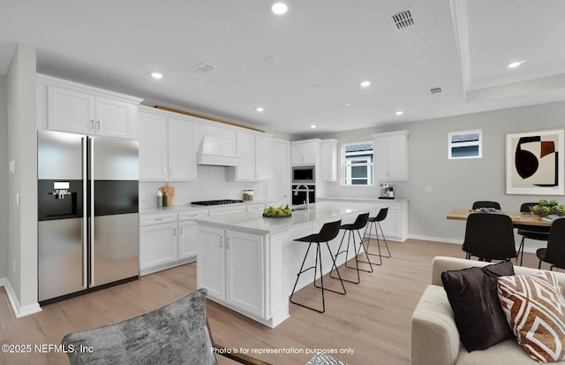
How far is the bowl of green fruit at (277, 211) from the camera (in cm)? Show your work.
Endpoints: (262, 212), (292, 211)
True span ≈ 34.3 cm
Apparent span = √((292 − 262)² + (212 − 211)²) = 30 px
Focal length ≈ 270 px
Depth = focal length × true span / apparent span = 270 × 34.3 / 30 = 308.7 cm
